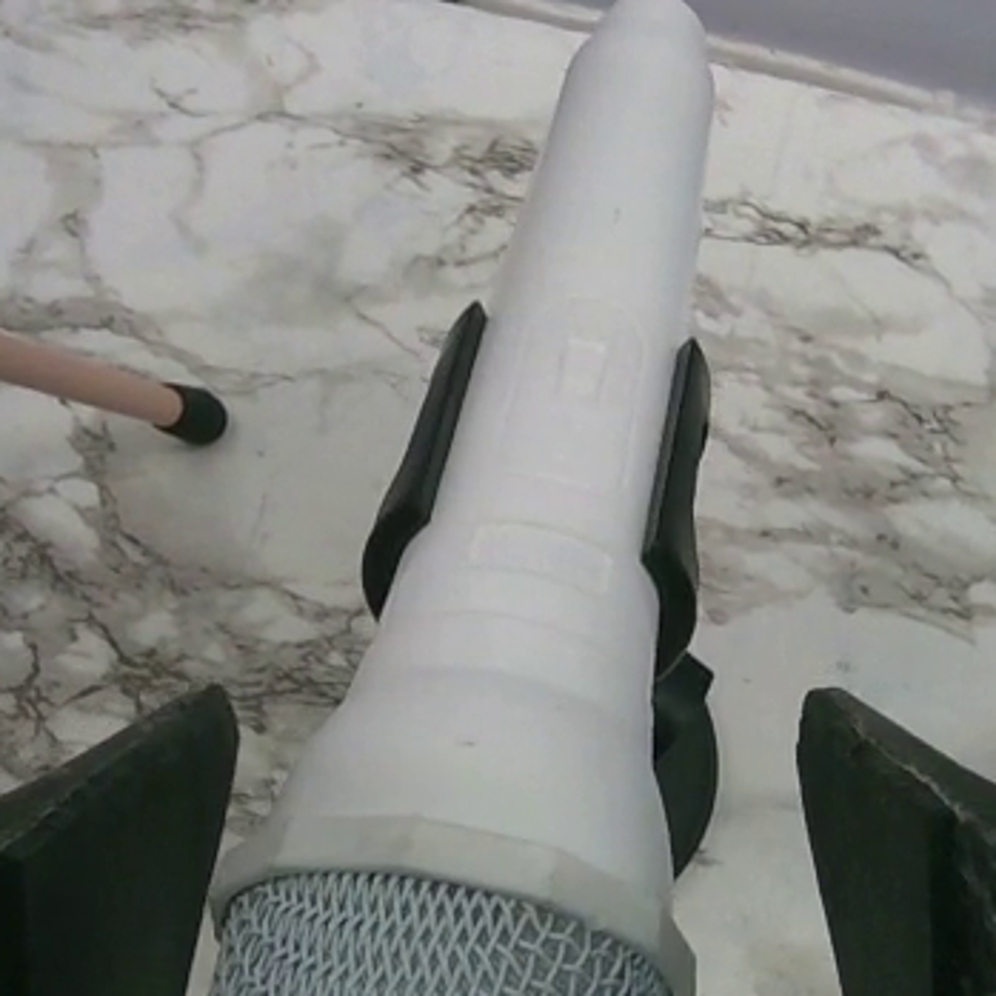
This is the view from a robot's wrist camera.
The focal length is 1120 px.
Query: depth of the white microphone
Tell me briefly.
Result: Roughly 9.4 centimeters.
Query: What is the lateral distance, with direction, from the gripper tips to the white microphone? Tell me briefly.
Result: 0.3 centimeters left, approximately.
